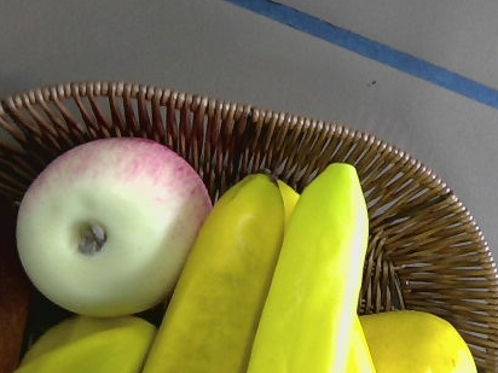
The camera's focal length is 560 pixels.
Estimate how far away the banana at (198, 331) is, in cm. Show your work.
Real size ≈ 3.6 cm
Edge pixels: (164, 317), (249, 352)
Size in pixels = √((249 − 164)² + (352 − 317)²) = 92 px
Depth = focal length × real size / size in pixels = 560 × 3.6 / 92 = 21.9 cm
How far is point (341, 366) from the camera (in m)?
0.20
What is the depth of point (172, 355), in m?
0.21
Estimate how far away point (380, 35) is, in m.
0.31
